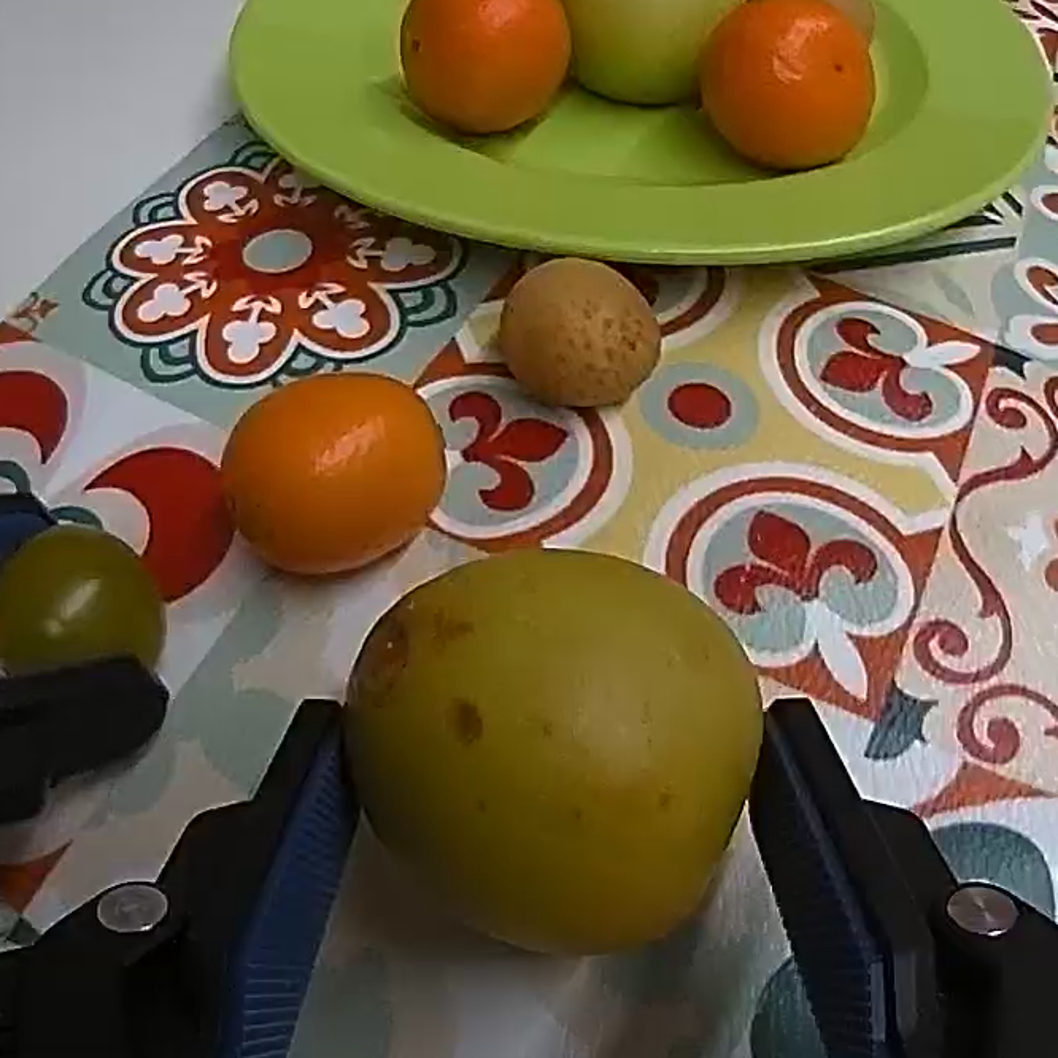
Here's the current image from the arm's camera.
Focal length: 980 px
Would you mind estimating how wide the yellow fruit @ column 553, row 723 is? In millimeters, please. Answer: ~45 millimetres
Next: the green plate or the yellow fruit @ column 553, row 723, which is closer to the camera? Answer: the yellow fruit
